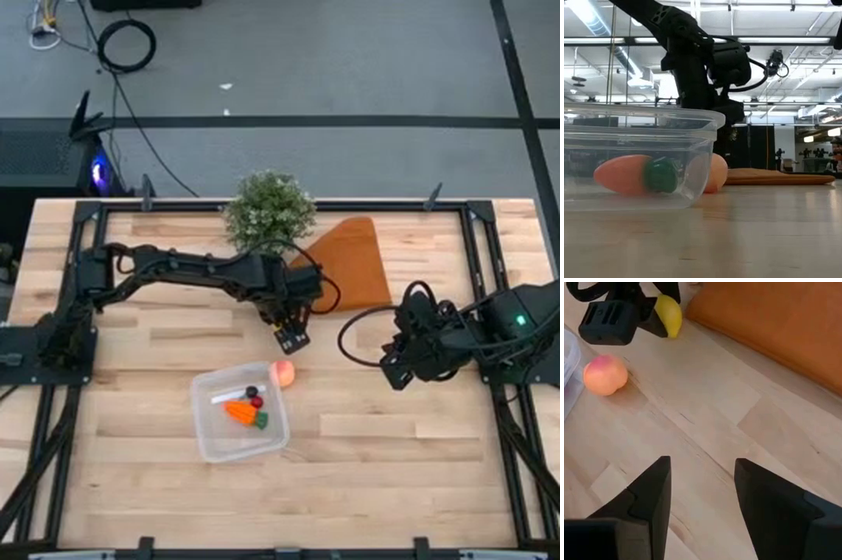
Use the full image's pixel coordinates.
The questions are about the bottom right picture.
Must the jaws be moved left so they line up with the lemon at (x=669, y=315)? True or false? True
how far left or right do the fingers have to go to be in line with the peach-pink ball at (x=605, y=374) Left 9.4 cm
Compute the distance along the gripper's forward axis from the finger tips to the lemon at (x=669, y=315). 24.0 cm
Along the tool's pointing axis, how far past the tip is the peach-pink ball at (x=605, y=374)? 20.7 cm
